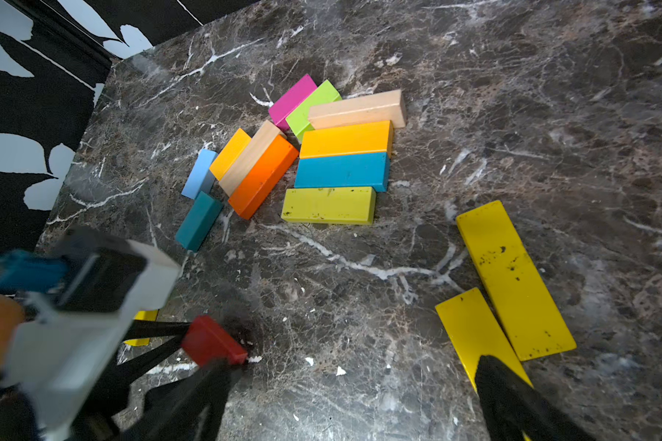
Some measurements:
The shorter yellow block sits 9.9 cm from the gripper's fingertips.
